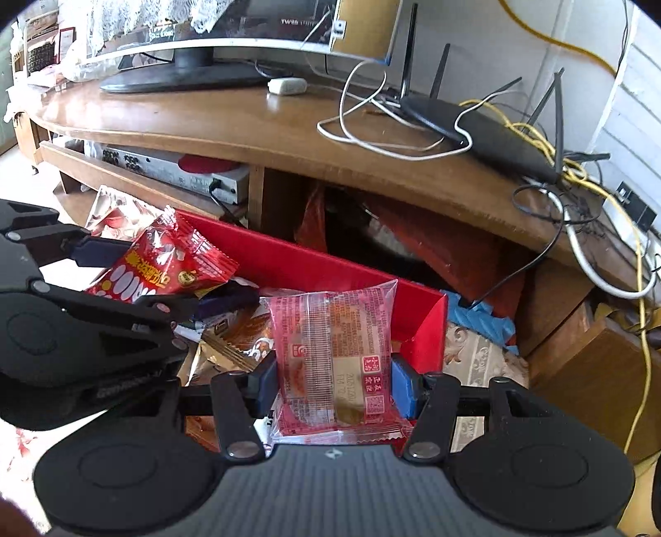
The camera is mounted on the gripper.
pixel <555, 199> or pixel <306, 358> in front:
Pixel <306, 358>
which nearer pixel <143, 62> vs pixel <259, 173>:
Pixel <259, 173>
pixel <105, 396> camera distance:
0.070 meters
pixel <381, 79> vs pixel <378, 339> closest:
Pixel <378, 339>
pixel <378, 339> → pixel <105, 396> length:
0.109 meters
